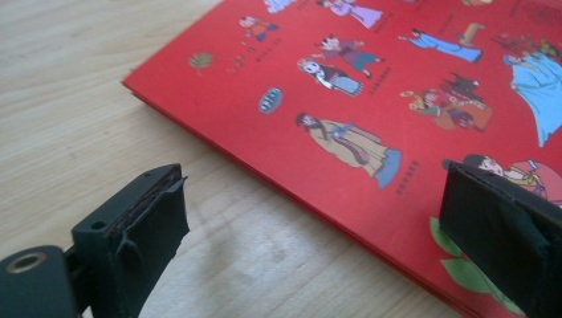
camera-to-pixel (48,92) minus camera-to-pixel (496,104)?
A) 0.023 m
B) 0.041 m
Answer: B
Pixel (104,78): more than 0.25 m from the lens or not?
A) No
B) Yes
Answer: A
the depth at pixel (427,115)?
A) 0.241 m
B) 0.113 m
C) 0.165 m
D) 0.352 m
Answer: B
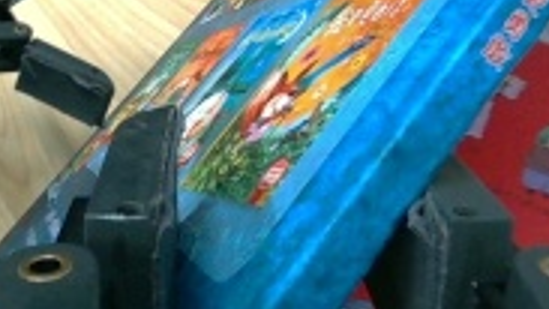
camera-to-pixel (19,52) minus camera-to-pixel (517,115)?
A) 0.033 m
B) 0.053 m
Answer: B
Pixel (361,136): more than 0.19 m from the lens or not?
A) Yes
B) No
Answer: B
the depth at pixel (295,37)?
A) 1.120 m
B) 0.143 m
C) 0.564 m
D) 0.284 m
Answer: B
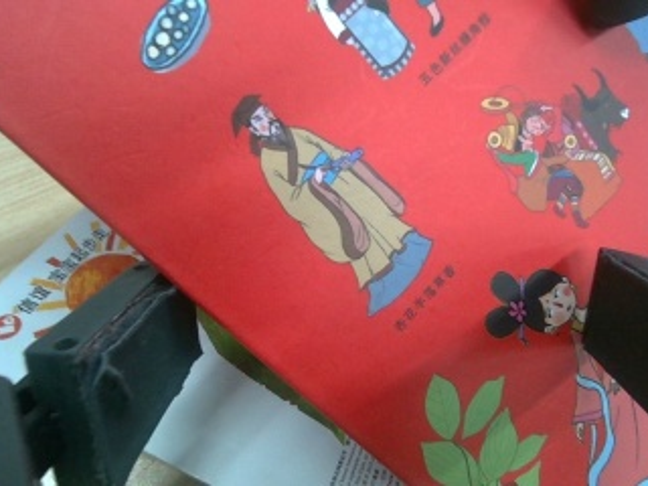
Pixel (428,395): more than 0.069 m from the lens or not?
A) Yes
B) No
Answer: A
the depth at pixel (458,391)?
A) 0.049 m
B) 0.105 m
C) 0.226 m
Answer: B
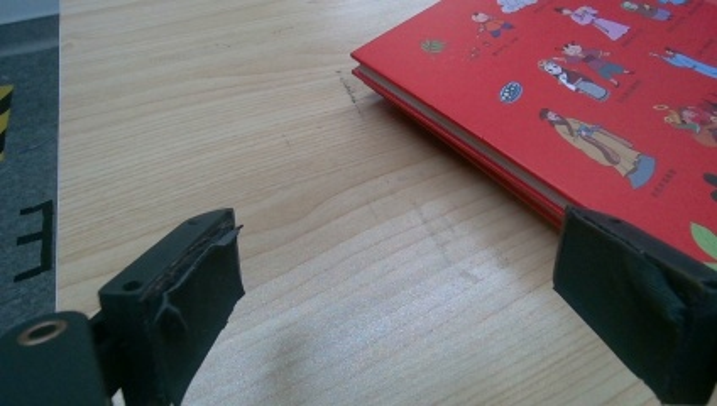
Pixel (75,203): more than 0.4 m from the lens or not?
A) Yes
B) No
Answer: B
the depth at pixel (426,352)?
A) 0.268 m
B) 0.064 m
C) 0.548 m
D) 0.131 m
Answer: D
